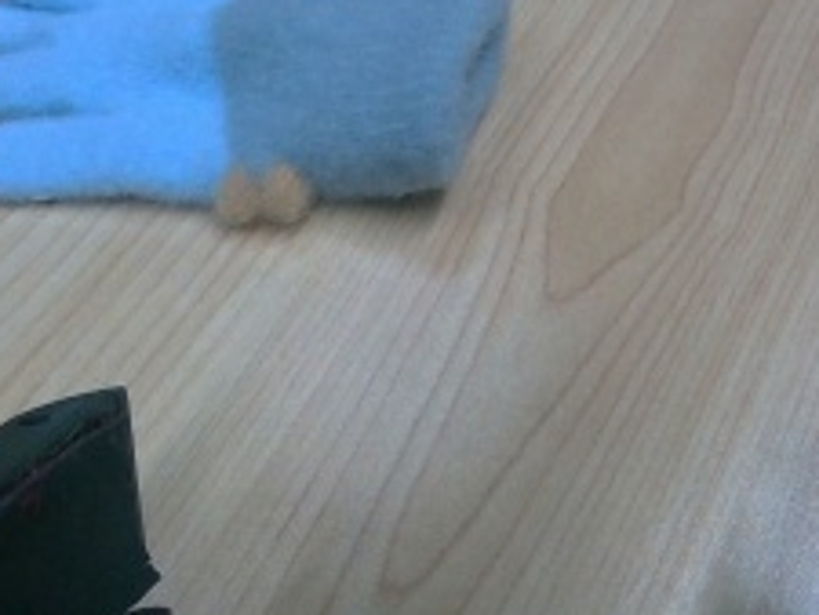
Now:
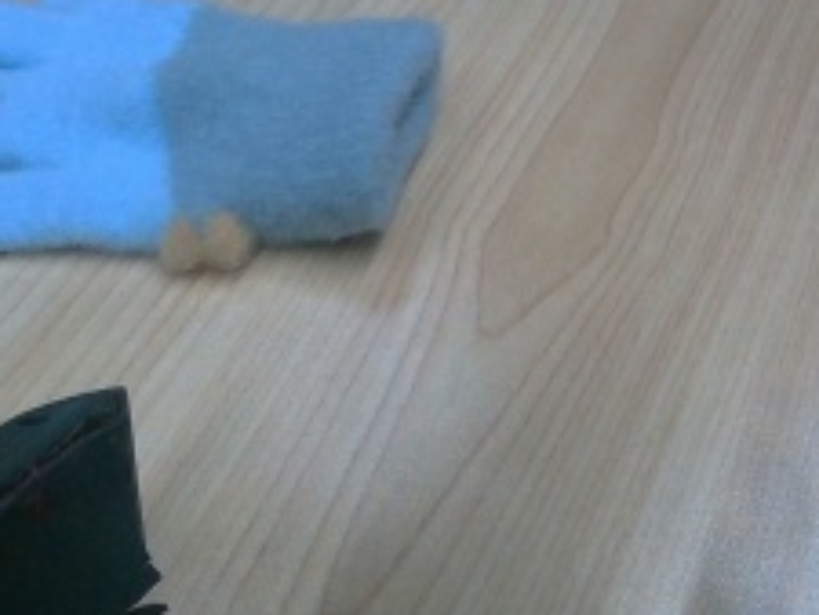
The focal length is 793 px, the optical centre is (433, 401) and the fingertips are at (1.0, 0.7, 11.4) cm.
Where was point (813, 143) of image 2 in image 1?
out of view
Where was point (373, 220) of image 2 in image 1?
[440, 176]
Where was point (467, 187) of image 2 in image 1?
[534, 147]
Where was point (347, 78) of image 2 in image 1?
[415, 28]
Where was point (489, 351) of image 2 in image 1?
[557, 316]
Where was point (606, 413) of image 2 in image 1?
[679, 384]
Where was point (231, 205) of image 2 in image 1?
[291, 157]
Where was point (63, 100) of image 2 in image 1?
[116, 45]
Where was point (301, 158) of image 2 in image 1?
[366, 110]
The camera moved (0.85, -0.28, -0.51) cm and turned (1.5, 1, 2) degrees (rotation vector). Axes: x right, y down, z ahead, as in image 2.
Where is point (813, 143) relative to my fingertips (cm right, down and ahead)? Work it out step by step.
Same point in image 1: out of view, so can't triangulate
Estimated depth: about 16.9 cm
Right of the camera = (x - centre x) * depth / focal length = (813 - 433) * 16.9 / 793 = 8.1 cm
Down from the camera = (y - centre y) * depth / focal length = (143 - 401) * 16.9 / 793 = -5.5 cm
Offset = (right, down, depth) - fingertips = (8.1, -5.5, 16.9) - (1.0, 0.7, 11.4) = (7.1, -6.2, 5.5) cm
Between the fingers? no
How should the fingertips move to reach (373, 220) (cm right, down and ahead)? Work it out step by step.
Same point in image 1: (440, 176)
Lens distortion: small
With the camera's turn undone = (440, 176) rotated by (-1.5, -1, -2) degrees = (419, 198)
Shift in x = 419 - 373 = 46 px
Pixels from centre = 419 - 433 = -14 px
Depth = (focal length * move right - pixels from centre * move ahead) / shift = (793 * 0.85 - (-14) * (-0.51)) / 46 = (674.05 - 7.14) / 46 = 666.91 / 46 = 14.5 cm
Right of the camera = (x - centre x) * depth / focal length = (373 - 433) * 14.5 / 793 = -1.1 cm
Down from the camera = (y - centre y) * depth / focal length = (220 - 401) * 14.5 / 793 = -3.3 cm
Offset = (right, down, depth) - fingertips = (-1.1, -3.3, 14.5) - (1.0, 0.7, 11.4) = (-2.1, -4.0, 3.1) cm
Between the fingers? no
